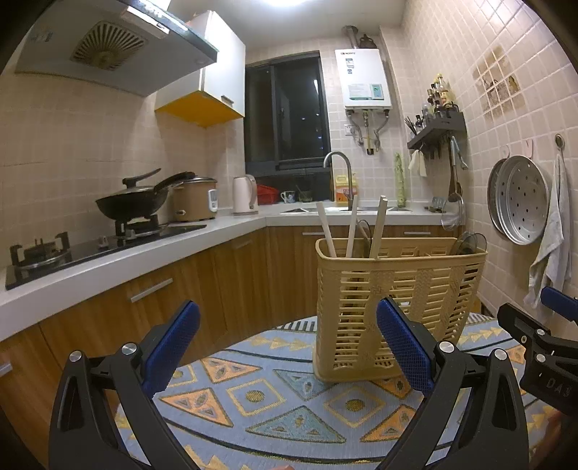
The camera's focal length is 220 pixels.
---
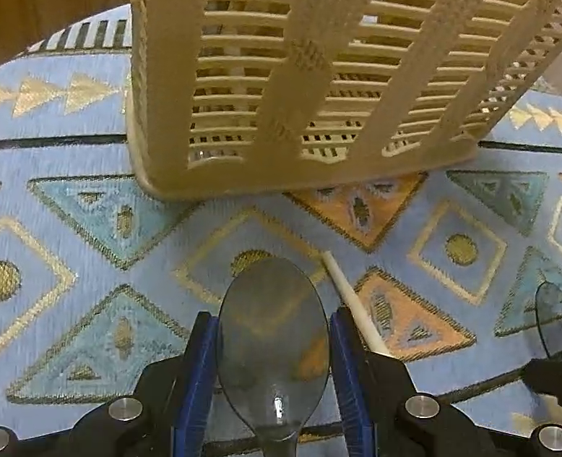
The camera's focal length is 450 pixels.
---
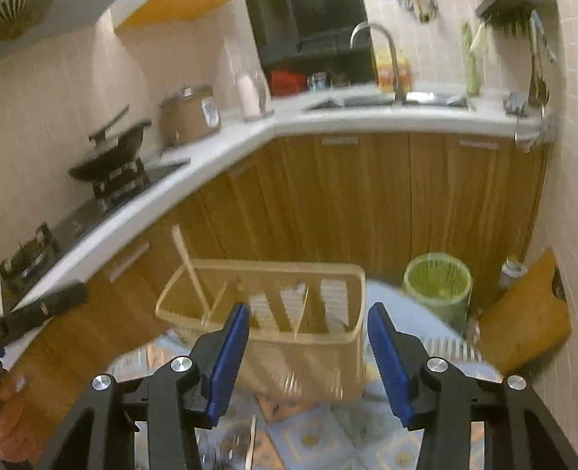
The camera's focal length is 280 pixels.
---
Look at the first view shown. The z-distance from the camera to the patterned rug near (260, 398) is 18.9cm.
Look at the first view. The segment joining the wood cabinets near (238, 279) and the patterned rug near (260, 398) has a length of 73.3cm.
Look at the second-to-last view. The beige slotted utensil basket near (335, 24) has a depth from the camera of 12.1cm.
